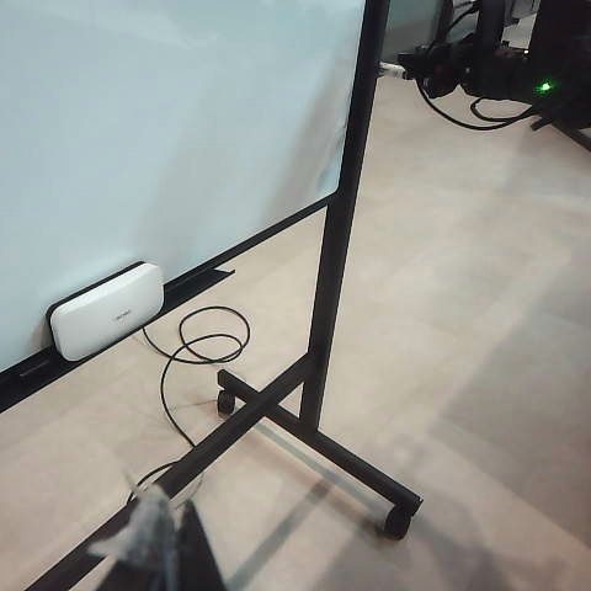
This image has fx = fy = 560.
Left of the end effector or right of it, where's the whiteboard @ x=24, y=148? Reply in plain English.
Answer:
From what I can see, left.
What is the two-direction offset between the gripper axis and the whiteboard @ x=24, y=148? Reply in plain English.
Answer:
Go 158 mm left and 35 mm down.
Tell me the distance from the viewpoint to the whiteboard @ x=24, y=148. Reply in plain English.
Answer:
Close to 451 mm.
